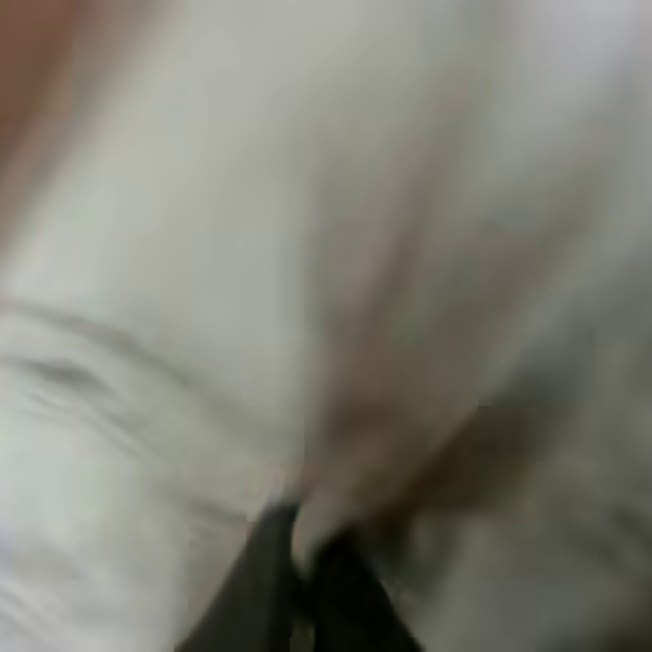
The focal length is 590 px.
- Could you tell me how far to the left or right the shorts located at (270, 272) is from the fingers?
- Left by 1.0 centimetres.
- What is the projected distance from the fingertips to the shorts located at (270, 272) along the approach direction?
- 9.3 centimetres.
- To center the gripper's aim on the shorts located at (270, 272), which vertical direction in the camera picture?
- Up.
